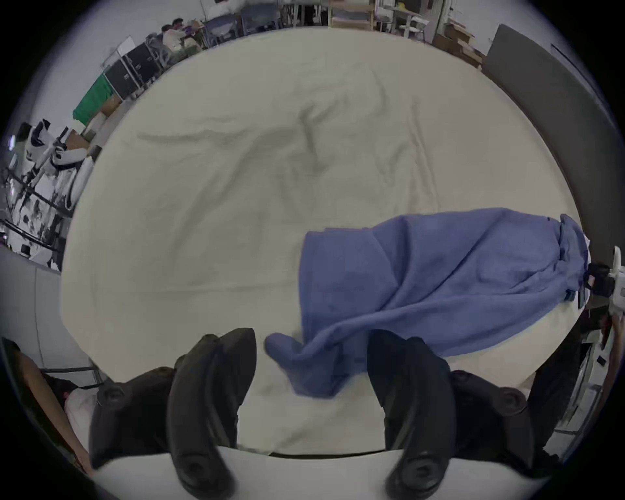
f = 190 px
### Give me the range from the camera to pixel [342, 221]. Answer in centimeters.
Approximately 18.6 cm.

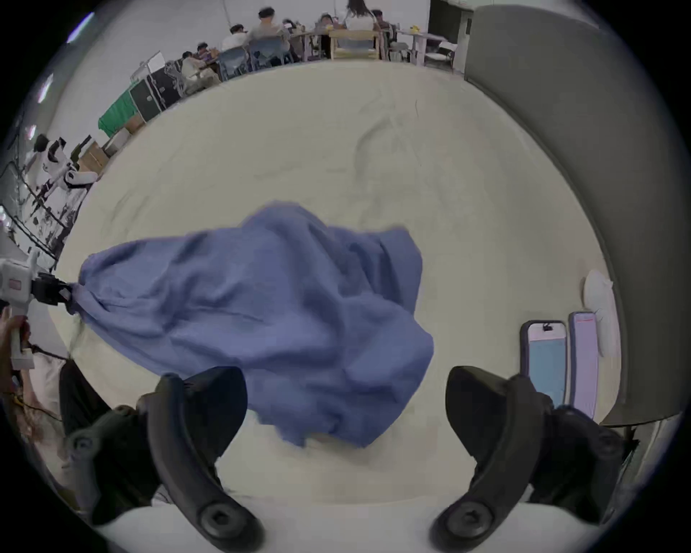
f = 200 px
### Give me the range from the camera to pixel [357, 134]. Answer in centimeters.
Approximately 28.2 cm.

